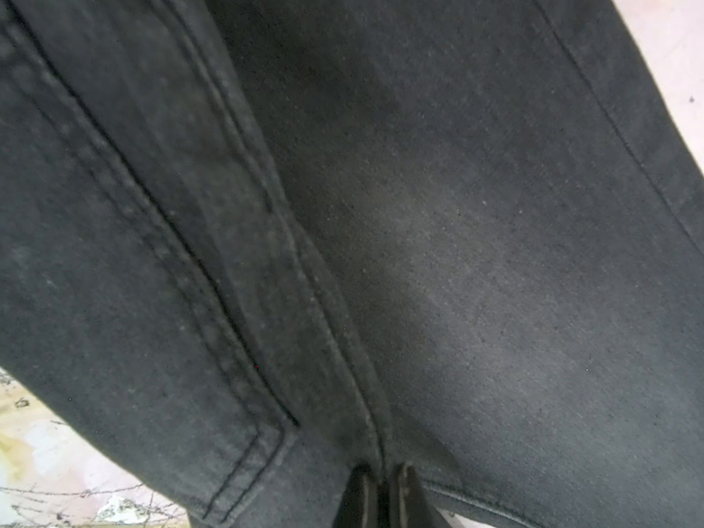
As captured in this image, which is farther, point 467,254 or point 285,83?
point 467,254

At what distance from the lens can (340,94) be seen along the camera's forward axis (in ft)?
0.455

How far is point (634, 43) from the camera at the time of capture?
15.3 centimetres

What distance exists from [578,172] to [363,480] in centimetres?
14.7

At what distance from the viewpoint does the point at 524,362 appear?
181 mm

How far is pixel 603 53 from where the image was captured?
152mm

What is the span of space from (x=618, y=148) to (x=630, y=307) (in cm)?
7.3

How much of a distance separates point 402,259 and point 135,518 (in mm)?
160

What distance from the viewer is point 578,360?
185 millimetres

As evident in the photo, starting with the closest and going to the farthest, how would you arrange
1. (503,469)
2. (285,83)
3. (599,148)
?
(285,83), (599,148), (503,469)

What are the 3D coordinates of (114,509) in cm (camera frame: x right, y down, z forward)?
(-10.2, 10.0, 18.0)

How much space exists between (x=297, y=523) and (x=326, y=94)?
13.7 cm

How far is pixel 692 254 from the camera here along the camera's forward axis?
0.180m

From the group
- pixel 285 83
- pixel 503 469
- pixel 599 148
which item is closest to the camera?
pixel 285 83

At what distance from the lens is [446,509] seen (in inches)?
7.62

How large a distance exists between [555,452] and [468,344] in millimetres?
83

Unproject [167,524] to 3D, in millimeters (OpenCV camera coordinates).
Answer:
(-82, 111, 184)

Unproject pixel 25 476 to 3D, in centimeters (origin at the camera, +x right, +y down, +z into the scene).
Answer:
(-13.2, 8.1, 17.2)

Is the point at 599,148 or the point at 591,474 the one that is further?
the point at 591,474

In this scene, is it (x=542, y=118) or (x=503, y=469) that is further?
(x=503, y=469)

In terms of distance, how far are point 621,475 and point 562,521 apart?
0.041 m

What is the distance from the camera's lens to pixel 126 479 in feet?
0.580

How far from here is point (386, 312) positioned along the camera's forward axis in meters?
0.164
